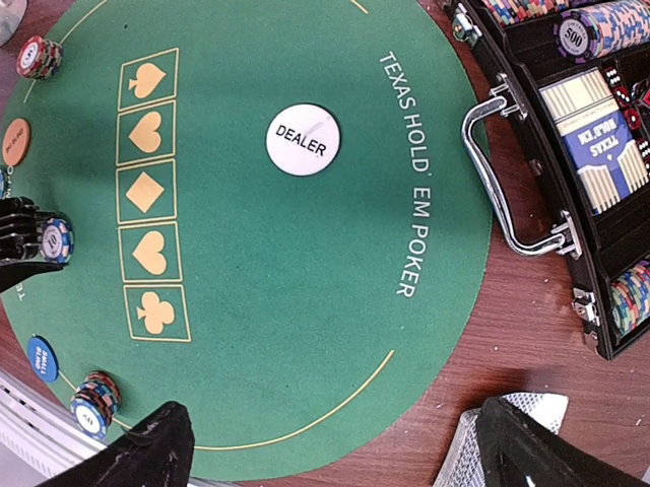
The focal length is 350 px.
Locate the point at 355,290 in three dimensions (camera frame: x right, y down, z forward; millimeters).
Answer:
(17, 32, 220)

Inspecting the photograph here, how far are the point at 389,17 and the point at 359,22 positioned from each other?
0.073ft

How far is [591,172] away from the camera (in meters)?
0.176

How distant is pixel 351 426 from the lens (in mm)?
226

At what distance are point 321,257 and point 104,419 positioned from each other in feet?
0.728

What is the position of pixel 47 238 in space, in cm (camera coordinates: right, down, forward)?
(-24.1, -0.2, 22.6)

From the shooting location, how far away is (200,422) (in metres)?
0.236

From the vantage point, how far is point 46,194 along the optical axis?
23.7 centimetres

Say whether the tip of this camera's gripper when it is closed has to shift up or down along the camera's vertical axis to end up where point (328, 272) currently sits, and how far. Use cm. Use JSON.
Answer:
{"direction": "up", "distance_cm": 3.5}

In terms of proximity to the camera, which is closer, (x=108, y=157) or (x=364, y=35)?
(x=364, y=35)

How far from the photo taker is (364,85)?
8.31 inches

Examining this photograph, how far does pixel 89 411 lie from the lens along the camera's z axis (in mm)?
208

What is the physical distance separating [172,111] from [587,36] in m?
0.302

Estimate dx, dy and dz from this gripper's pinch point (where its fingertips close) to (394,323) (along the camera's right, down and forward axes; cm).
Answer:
(4.1, -0.1, 12.7)

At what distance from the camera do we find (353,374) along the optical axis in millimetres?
223

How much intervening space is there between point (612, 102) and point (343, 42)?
0.650ft

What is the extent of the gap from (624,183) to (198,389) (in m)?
0.343

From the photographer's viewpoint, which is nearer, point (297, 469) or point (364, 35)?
point (364, 35)

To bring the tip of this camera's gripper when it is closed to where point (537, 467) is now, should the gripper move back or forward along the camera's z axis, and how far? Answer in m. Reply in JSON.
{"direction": "back", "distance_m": 0.033}

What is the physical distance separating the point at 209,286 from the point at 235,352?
50mm

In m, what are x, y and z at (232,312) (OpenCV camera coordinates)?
(-0.067, 0.050, 0.227)

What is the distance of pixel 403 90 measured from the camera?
20.9cm

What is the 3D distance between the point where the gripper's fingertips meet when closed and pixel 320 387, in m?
0.142

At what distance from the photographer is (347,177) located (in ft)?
0.708

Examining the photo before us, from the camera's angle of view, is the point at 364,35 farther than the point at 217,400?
No
